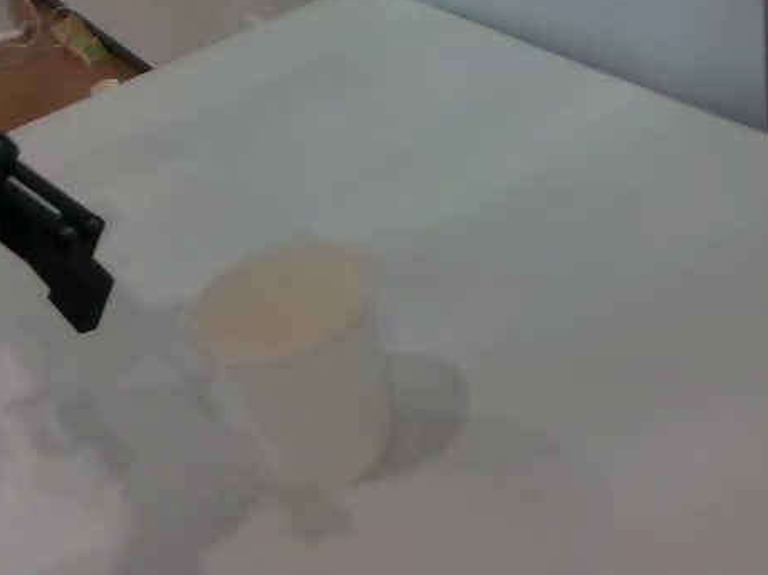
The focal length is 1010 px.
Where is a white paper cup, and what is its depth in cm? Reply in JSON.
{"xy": [294, 361], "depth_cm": 35.0}
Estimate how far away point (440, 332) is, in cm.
46.0
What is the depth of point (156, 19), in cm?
174.1
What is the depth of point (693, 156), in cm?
54.5
